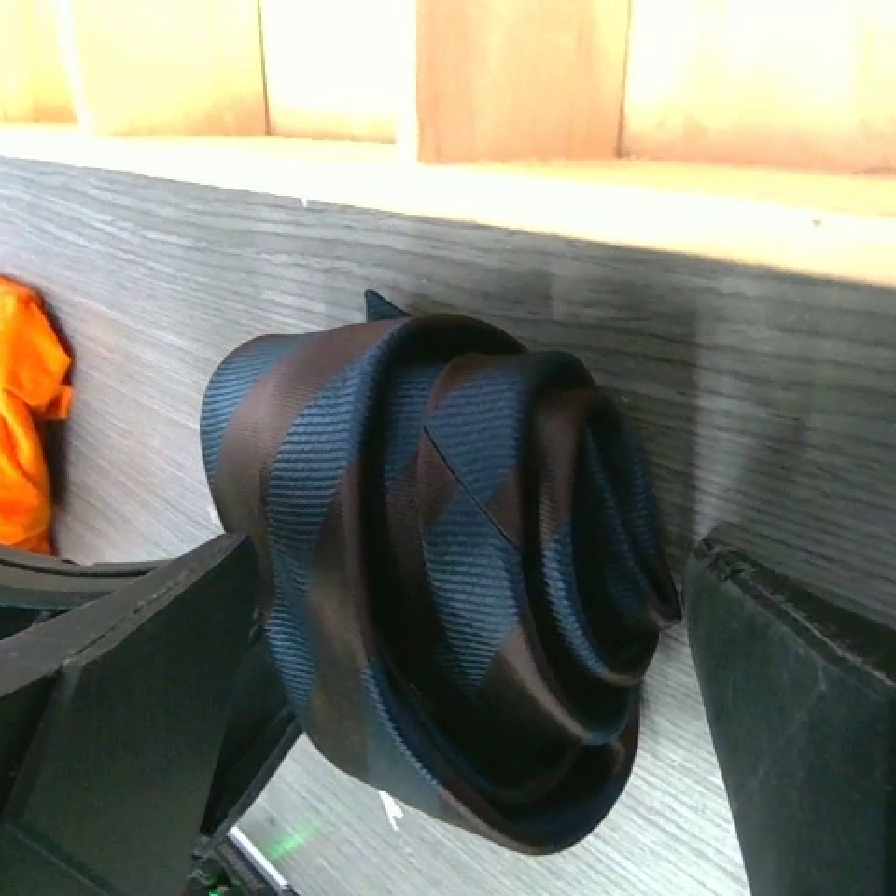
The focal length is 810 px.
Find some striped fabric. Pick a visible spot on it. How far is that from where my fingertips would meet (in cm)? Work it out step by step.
Where the fingertips would meet: at (464, 556), depth ~ 14.9 cm
Striped fabric: at (428, 465), depth ~ 12.9 cm
Ahead = object depth - fingertip depth = 12.9 - 14.9 = -2.0 cm
Right of the fingertips ~ -0.5 cm
Down from the fingertips ~ -1.7 cm
Total distance = sqrt(ahead**2 + right**2 + down**2) = sqrt((-2.0)**2 + (-0.5)**2 + (-1.7)**2) = 2.7 cm
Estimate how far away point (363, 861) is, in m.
0.290
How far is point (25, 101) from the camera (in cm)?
26.0
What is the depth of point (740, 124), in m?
0.120
